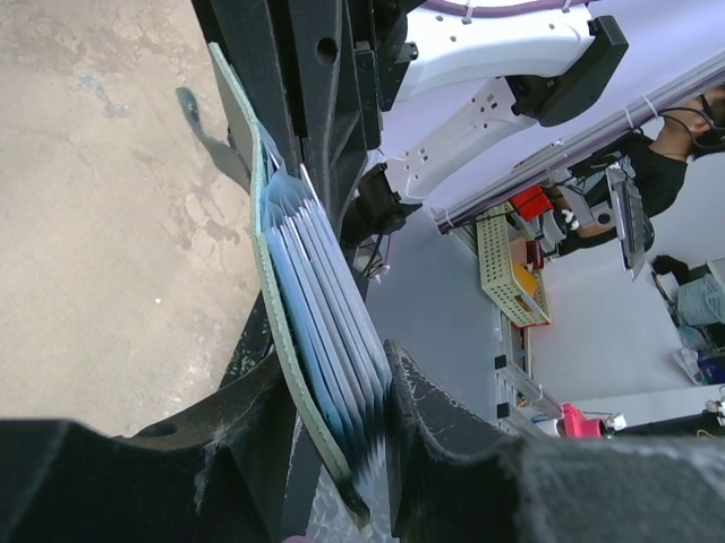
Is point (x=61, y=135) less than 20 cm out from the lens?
Nope.

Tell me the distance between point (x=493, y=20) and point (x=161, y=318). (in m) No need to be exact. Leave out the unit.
0.40

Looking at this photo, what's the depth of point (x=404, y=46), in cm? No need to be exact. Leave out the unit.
31

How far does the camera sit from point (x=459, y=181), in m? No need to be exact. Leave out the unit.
0.95

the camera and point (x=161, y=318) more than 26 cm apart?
Yep.

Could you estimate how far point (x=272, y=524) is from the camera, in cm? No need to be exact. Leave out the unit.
11

